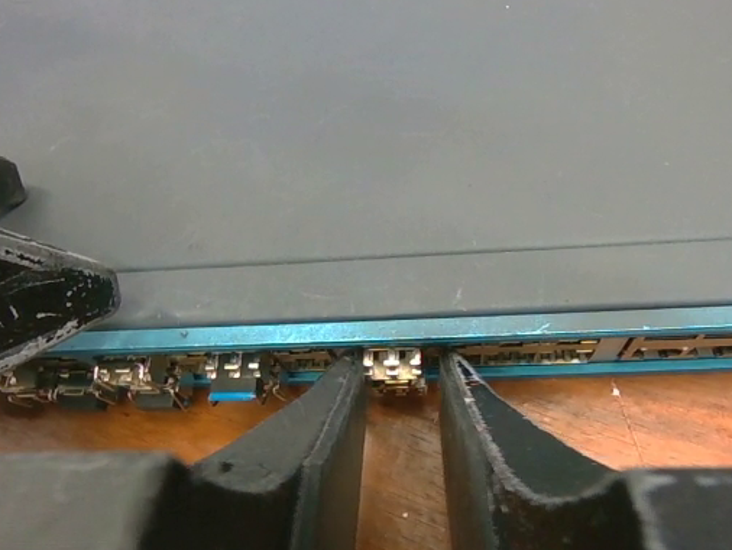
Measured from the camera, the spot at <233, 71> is 6.9 inches away.
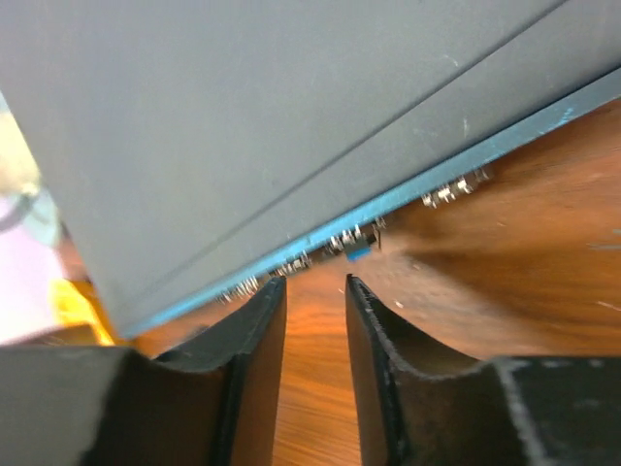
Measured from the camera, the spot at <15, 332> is 19.1 inches away.
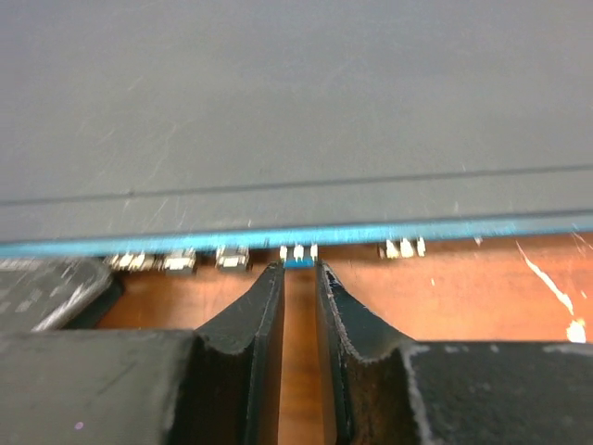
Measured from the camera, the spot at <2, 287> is 4.7 inches away.
